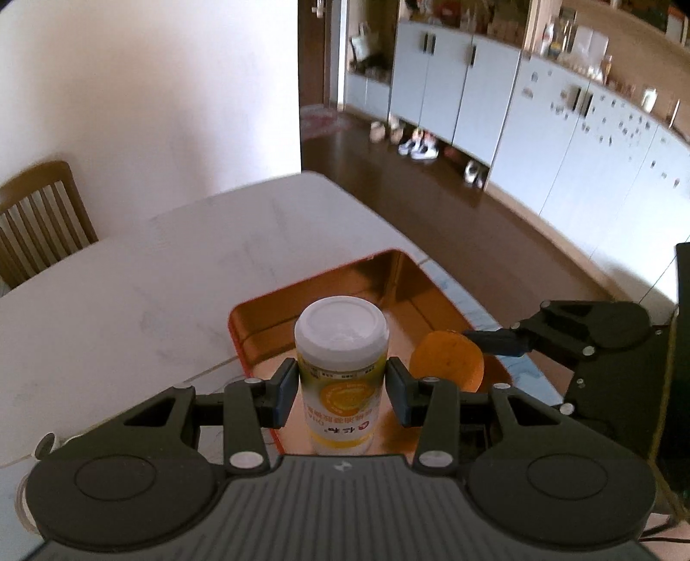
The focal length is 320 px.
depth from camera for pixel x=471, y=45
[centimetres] 141.1 cm
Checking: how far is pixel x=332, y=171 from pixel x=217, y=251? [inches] 68.2 in
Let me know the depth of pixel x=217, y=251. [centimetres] 40.1 cm
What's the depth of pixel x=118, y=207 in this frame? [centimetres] 93.0 cm
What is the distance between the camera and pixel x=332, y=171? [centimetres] 198.3 cm
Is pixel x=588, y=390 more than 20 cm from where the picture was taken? No
